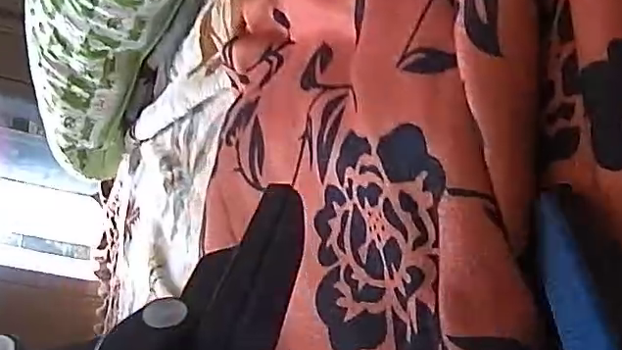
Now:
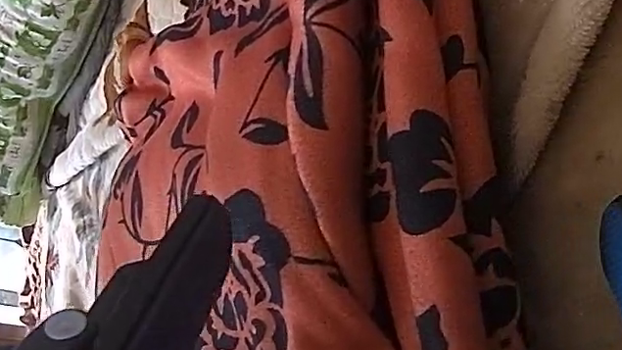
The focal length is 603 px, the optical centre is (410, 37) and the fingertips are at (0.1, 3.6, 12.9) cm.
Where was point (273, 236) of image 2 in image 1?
[438, 173]
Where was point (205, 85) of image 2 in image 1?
[341, 24]
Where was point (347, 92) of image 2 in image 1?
[523, 22]
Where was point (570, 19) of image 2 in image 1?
out of view
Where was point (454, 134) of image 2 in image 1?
out of view
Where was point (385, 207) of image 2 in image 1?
[573, 143]
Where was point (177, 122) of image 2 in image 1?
[305, 64]
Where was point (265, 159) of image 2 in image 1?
[428, 92]
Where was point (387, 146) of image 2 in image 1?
[577, 78]
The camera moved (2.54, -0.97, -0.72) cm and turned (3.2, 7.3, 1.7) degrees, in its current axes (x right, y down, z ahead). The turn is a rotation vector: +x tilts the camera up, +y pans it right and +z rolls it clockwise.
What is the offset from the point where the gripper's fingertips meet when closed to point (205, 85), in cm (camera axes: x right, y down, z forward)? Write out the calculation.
In image 1: (341, 24)
Lens distortion: too large to triangulate
Depth ~ 22.4 cm
Right of the camera ~ -8.0 cm
Down from the camera ~ 1.9 cm
Offset = (right, down, depth) - fingertips = (-8.0, 1.9, 22.4) - (0.1, 3.6, 12.9) = (-8.1, -1.7, 9.5) cm
Would the fingertips close on that exact spot? no
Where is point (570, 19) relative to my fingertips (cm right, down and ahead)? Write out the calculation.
In image 1: out of view, so can't triangulate
Depth ~ 13.5 cm
Right of the camera = (x - centre x) * depth / focal length = (570 - 410) * 13.5 / 603 = 3.6 cm
Down from the camera = (y - centre y) * depth / focal length = (19 - 37) * 13.5 / 603 = -0.4 cm
Offset = (right, down, depth) - fingertips = (3.6, -0.4, 13.5) - (0.1, 3.6, 12.9) = (3.5, -4.0, 0.6) cm
Would the fingertips close on that exact spot? no
